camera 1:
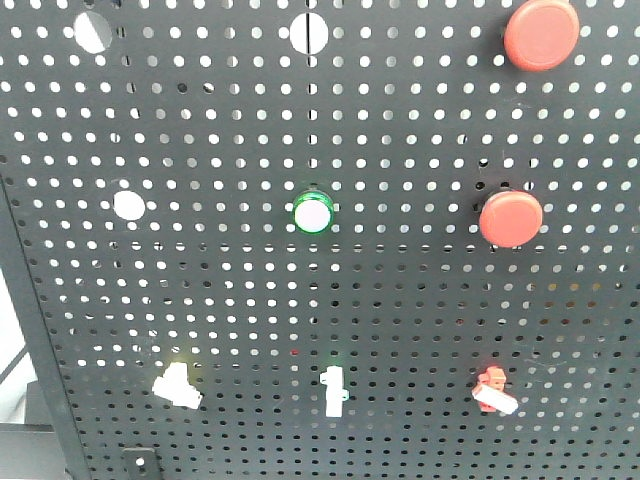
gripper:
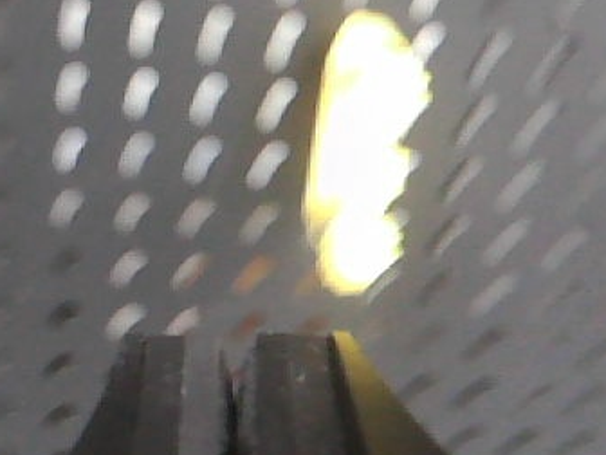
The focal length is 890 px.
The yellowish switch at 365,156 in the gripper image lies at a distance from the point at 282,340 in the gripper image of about 80 mm.
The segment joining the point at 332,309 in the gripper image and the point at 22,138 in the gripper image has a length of 90 mm.
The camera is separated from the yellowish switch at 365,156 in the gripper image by 181 mm.
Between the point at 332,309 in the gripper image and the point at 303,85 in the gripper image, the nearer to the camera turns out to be the point at 303,85 in the gripper image.
